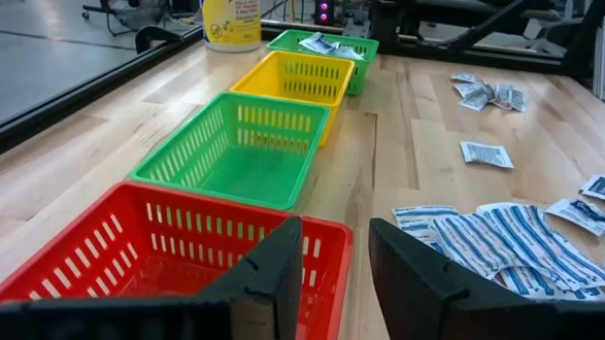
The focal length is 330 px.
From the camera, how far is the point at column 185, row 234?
24.6 cm.
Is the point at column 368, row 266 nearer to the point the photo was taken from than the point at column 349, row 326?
No.
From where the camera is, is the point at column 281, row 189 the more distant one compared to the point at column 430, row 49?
No.
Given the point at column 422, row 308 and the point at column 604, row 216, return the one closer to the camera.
The point at column 422, row 308.
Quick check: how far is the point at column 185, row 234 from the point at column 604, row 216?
38.3 cm.
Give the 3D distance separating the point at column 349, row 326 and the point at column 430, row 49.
64.3 cm.
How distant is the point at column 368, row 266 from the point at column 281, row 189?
12.1 cm.
